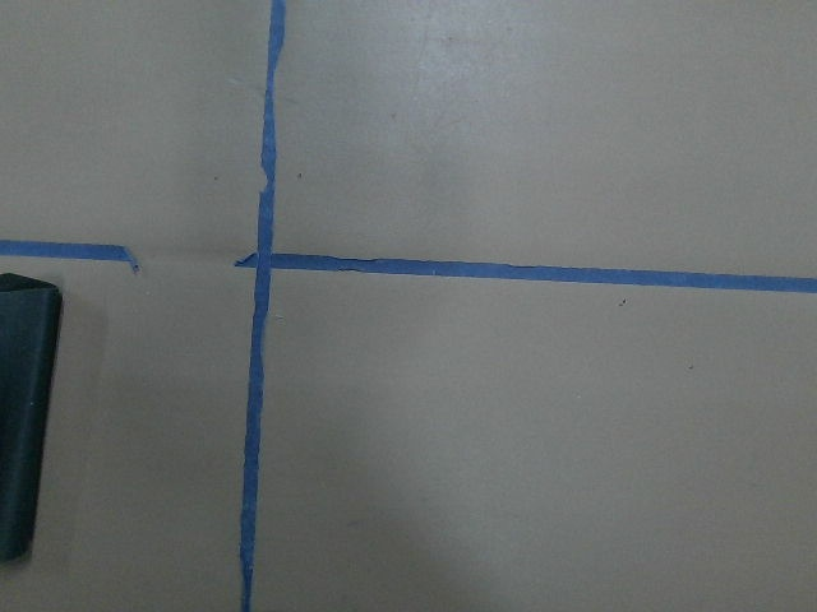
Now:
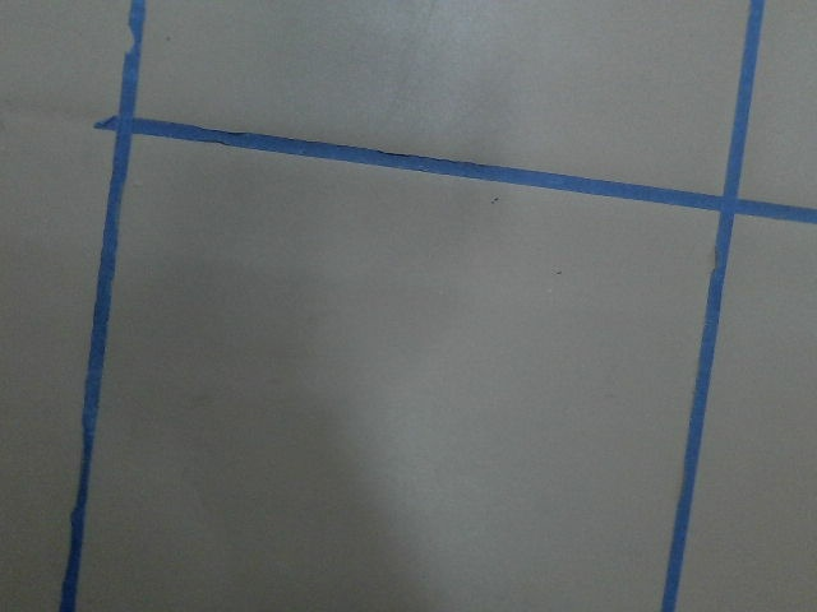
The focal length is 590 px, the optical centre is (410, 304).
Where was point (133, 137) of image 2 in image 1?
[272, 272]
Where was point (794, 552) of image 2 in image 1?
out of view
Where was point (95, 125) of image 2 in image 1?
[235, 264]
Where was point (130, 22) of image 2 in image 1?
[263, 163]
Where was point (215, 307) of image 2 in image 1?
[361, 430]
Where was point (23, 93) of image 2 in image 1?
[164, 239]
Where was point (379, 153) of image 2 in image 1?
[508, 266]
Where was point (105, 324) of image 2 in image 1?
[255, 456]
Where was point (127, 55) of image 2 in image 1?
[261, 194]
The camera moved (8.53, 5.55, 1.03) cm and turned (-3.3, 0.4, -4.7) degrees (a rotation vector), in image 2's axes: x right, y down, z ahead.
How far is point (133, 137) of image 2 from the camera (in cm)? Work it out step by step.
Same point in image 1: (272, 272)
Lens distortion: small
Corrected for the turn = (272, 272) rotated by (3.3, -0.4, 4.7) degrees = (271, 226)
Disparity in x = 271 - 133 = 138 px
Pixels from centre = 271 - 410 = -139 px
Depth = (focal length * move right - pixels from centre * move ahead) / disparity = (590 * 8.53 - (-139) * 1.03) / 138 = (5032.7 - (-143.17)) / 138 = 5175.87 / 138 = 37.5 cm
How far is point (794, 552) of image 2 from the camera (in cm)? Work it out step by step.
Same point in image 1: out of view, so can't triangulate
Depth: about 41.4 cm
